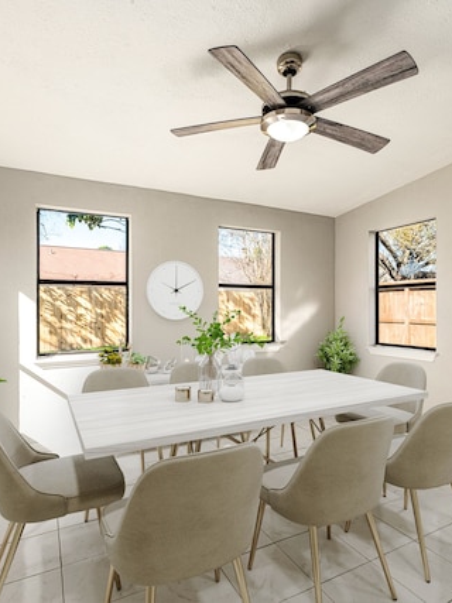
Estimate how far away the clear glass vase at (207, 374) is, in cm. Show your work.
Edge pixels: (216, 352), (217, 397)
Actual span ~ 25.5 cm
Span in the image = sqrt((217 - 216)**2 + (397 - 352)**2) = 45 px
Focal length ~ 400 px
Distance = focal length * actual span / span in the image = 400 * 25.5 / 45 = 226.7 cm
